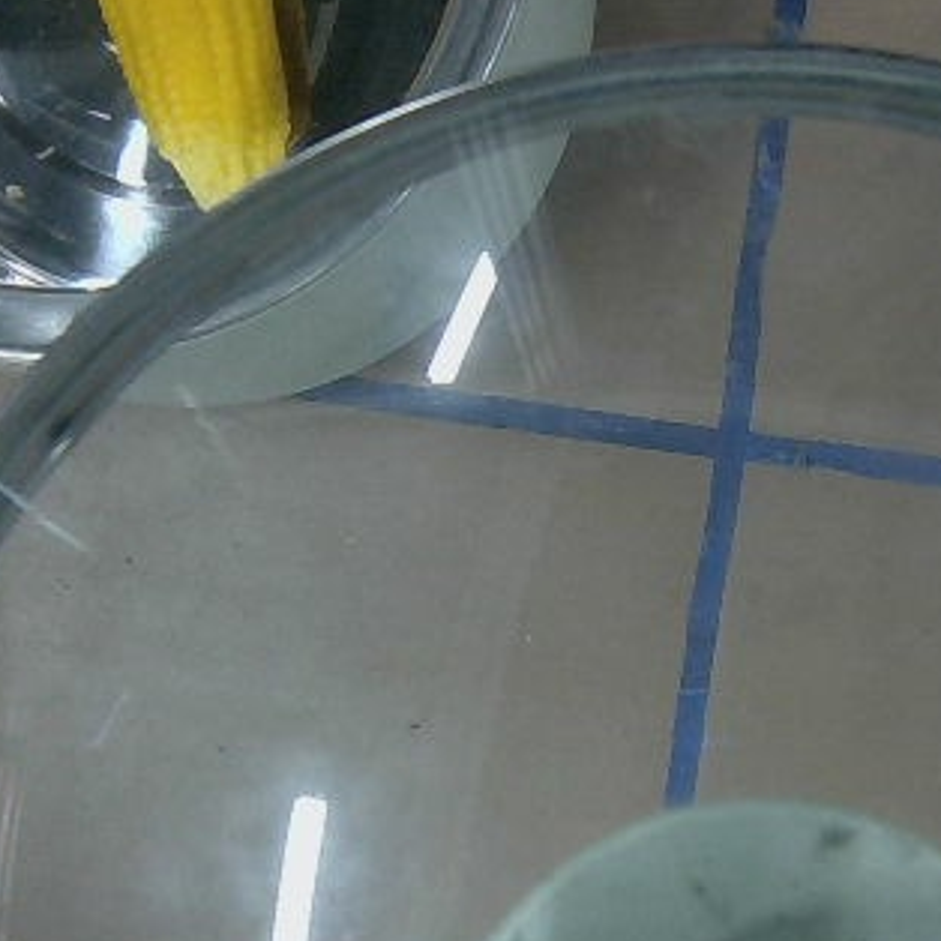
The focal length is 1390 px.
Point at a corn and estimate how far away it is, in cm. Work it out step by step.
Pixel: (187, 4)
Edge pixels: (124, 70), (280, 44)
Size in the image = √((280 - 124)² + (70 - 44)²) = 158 px
Physical size ≈ 4.2 cm
Distance = focal length · physical size / size in the image = 1390 · 4.2 / 158 = 36.9 cm
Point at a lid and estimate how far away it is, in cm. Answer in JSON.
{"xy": [906, 451], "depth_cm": 44.8}
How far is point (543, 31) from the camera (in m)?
0.365
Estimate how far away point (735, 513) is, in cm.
46.2
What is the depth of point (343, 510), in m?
0.411
